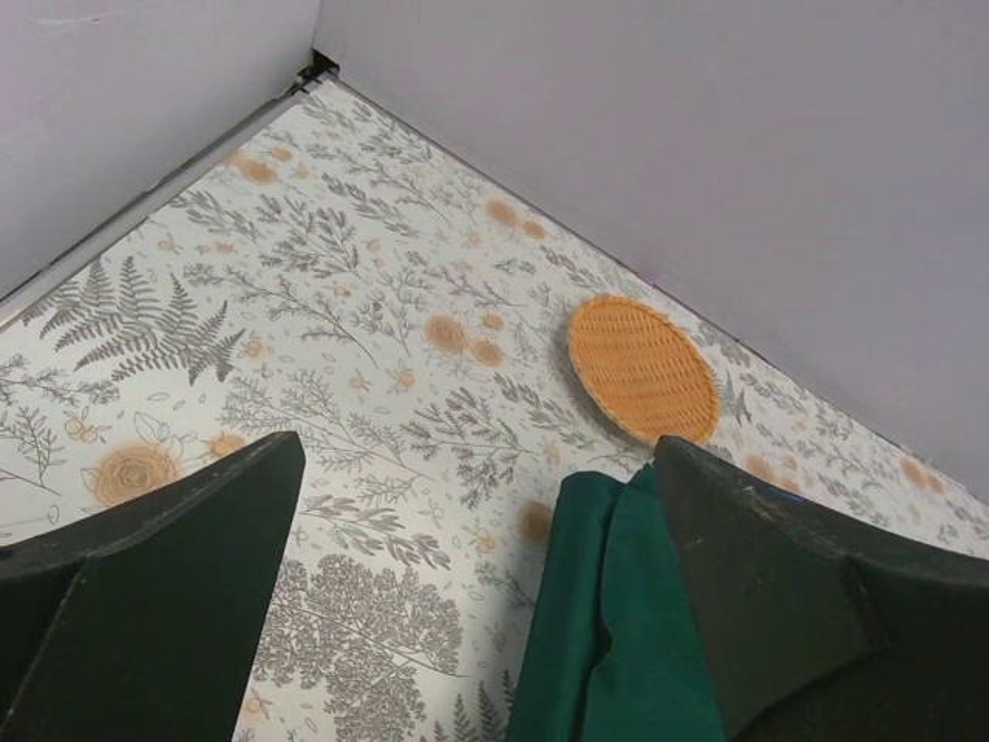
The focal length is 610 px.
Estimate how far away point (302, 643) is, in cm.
34.8
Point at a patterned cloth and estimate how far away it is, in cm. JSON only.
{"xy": [345, 289], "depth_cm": 50.6}
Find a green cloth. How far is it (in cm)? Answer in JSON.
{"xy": [612, 668], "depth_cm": 35.5}
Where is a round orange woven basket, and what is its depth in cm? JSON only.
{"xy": [643, 371], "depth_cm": 60.5}
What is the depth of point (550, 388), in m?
0.55
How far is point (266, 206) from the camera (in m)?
0.52
